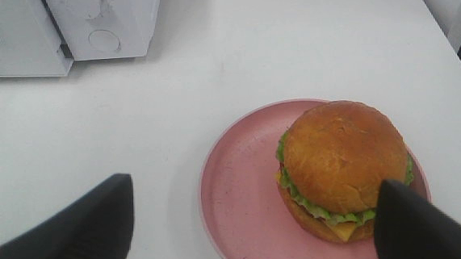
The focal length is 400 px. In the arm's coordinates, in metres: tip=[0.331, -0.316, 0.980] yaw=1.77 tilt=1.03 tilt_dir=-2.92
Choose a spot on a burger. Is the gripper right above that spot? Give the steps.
Burger: at (336, 154)
Where the gripper would land: below the picture
Error right in the picture: about 0.060 m
Error up in the picture: about 0.109 m
Picture right, in the arm's axes = (cos(yaw), sin(yaw)) = (cos(1.77), sin(1.77)) = (-0.198, 0.980)
Picture up, in the arm's axes = (-sin(yaw), cos(yaw)) = (-0.980, -0.198)
Move = error right * picture right + error up * picture up = 0.060 * (-0.198, 0.980) + 0.109 * (-0.980, -0.198) = (-0.119, 0.037) m
Goal = tip + move = (0.331, -0.316) + (-0.119, 0.037) = (0.212, -0.279) m
Length of the move = sqrt((-0.119)^2 + 0.037^2) = 0.125 m
Lined up (within 0.02 m)? 0.125 >= 0.02, so no
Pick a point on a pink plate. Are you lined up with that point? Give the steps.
Pink plate: at (252, 229)
Where the gripper would land: below the picture
Error right in the picture: about -0.008 m
Error up in the picture: about 0.086 m
Picture right, in the arm's axes = (cos(yaw), sin(yaw)) = (cos(1.77), sin(1.77)) = (-0.198, 0.980)
Picture up, in the arm's axes = (-sin(yaw), cos(yaw)) = (-0.980, -0.198)
Move = error right * picture right + error up * picture up = -0.008 * (-0.198, 0.980) + 0.086 * (-0.980, -0.198) = (-0.083, -0.025) m
Goal = tip + move = (0.331, -0.316) + (-0.083, -0.025) = (0.248, -0.341) m
Length of the move = sqrt((-0.083)^2 + (-0.025)^2) = 0.087 m
Lined up (within 0.02 m)? 0.087 >= 0.02, so no
